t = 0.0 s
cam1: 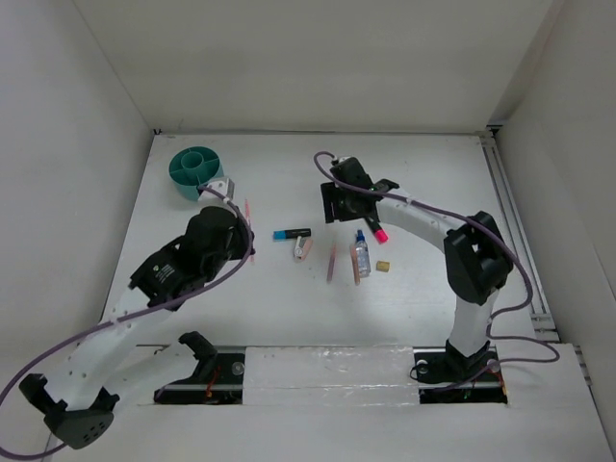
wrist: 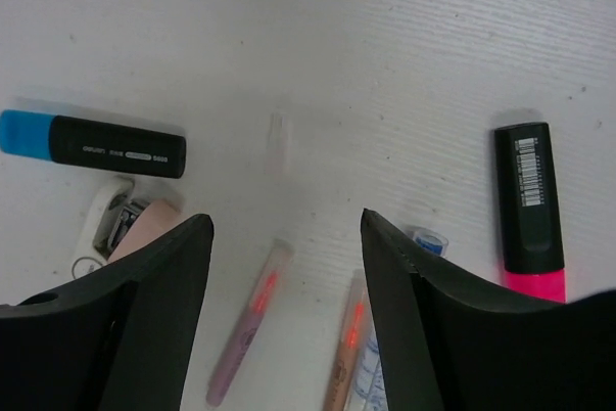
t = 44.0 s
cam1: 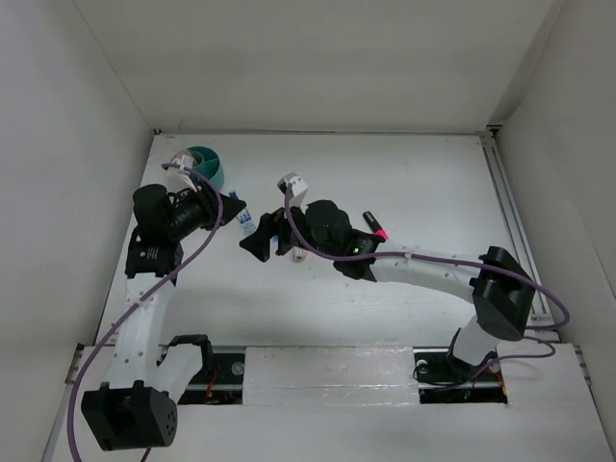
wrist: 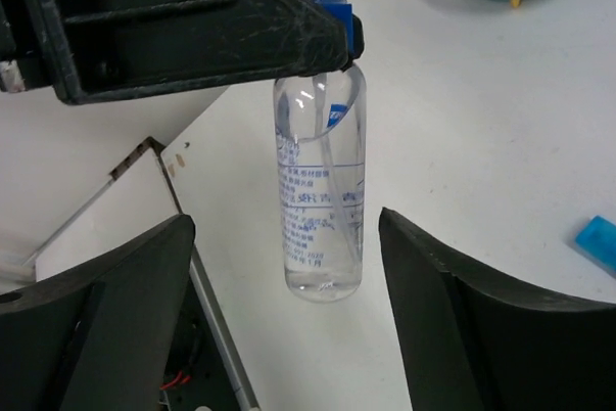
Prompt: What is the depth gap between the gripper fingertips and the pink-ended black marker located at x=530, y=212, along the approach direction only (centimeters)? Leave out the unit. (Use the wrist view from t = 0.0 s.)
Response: 2.5

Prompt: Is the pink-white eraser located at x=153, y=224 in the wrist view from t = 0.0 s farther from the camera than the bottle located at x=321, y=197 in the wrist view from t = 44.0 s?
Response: yep

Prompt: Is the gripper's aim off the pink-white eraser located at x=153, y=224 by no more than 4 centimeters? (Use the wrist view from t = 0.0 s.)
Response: nope

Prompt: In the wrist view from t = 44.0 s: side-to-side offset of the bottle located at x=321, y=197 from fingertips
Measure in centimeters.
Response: 1.2 right

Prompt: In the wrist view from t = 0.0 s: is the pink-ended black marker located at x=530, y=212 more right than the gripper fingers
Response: yep

